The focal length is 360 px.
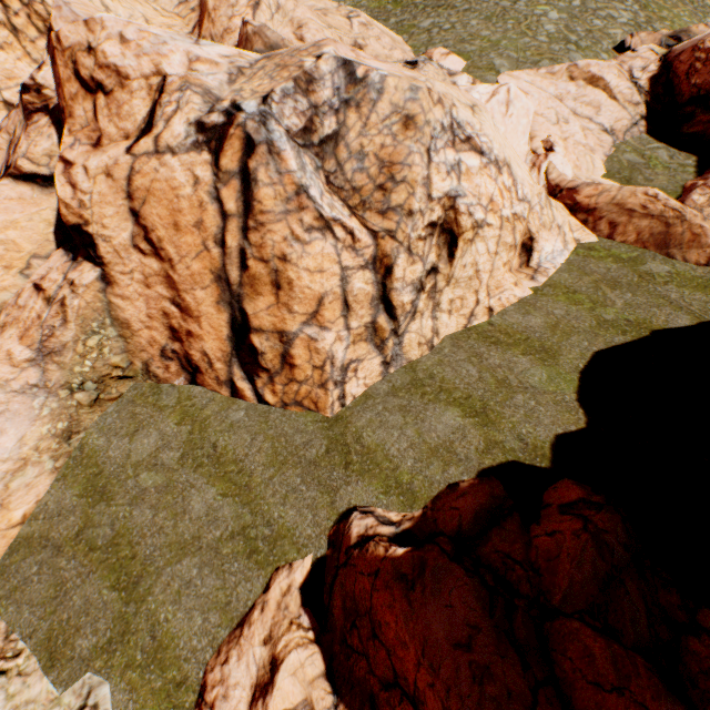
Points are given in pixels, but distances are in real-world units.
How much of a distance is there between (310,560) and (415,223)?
880cm

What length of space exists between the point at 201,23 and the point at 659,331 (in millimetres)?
27612

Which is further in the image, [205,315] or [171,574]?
[205,315]

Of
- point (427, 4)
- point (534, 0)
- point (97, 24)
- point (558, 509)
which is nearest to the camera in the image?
point (558, 509)

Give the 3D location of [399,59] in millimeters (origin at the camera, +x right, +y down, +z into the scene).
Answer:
(2640, -17372, 20859)

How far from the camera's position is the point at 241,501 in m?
9.26

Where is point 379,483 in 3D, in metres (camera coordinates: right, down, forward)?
(0.64, 3.27, 9.06)

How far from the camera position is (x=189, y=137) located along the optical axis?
30.4 ft

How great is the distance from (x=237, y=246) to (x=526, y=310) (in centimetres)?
959

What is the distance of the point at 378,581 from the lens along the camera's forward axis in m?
6.89

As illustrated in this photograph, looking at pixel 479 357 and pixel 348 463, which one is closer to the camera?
pixel 348 463

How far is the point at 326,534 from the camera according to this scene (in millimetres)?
8461

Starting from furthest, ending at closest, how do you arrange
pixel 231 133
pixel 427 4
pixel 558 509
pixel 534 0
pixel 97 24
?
1. pixel 427 4
2. pixel 534 0
3. pixel 97 24
4. pixel 231 133
5. pixel 558 509

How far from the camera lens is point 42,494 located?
10.1 meters

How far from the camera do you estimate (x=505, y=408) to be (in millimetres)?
9992

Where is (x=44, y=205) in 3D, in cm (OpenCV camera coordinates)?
(-1086, -522, 1243)

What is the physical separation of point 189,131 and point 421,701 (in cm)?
1310

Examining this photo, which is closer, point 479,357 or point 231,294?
point 231,294

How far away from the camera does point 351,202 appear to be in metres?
9.83

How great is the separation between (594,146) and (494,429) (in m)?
17.8

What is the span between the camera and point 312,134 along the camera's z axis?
945cm

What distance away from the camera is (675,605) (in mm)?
6391

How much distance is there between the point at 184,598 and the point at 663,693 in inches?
349
